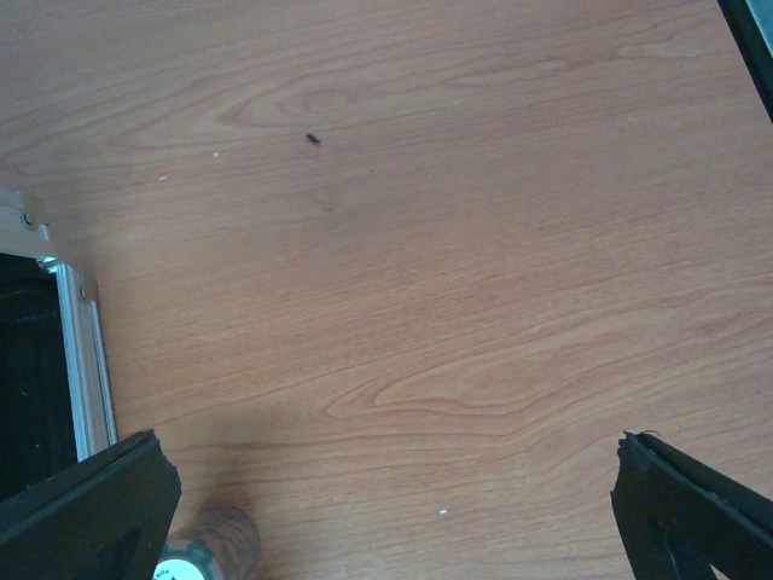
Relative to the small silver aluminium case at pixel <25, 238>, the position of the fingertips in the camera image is lower.
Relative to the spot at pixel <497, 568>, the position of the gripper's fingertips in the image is higher.
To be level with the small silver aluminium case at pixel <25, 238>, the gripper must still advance 14cm.
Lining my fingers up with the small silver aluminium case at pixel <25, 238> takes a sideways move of 18cm to the left.
